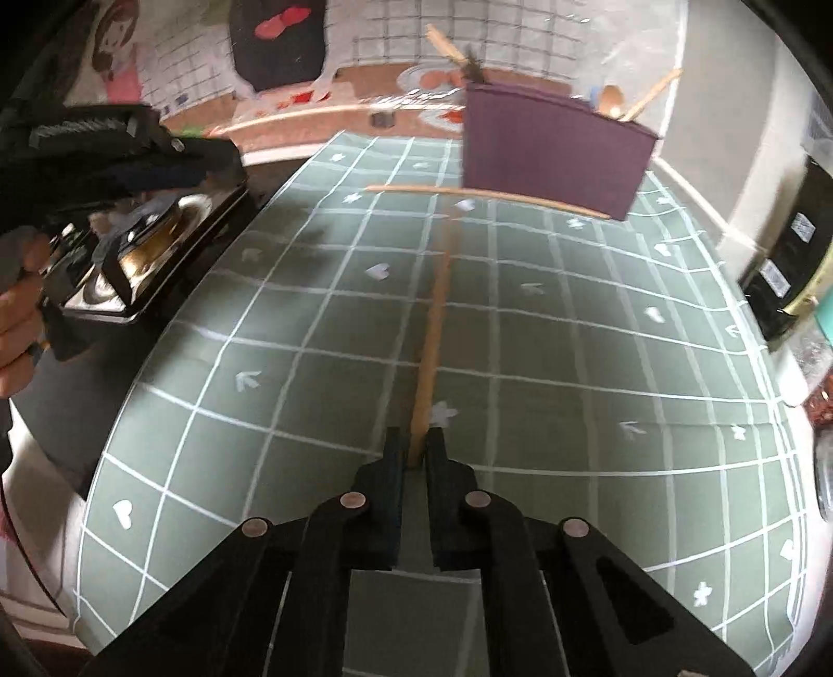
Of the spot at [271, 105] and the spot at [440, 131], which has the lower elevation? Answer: the spot at [440, 131]
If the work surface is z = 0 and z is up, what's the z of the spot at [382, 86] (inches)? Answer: about 3.2 inches
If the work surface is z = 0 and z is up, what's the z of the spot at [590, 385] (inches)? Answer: about 0.0 inches
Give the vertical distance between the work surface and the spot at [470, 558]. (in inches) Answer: about 2.0 inches
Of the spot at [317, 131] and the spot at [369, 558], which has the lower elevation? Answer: the spot at [317, 131]
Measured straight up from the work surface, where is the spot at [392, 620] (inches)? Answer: about 0.0 inches
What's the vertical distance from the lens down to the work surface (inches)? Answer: about 5.2 inches
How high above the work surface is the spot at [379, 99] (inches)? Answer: about 2.4 inches
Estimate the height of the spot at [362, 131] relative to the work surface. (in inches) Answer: about 0.6 inches
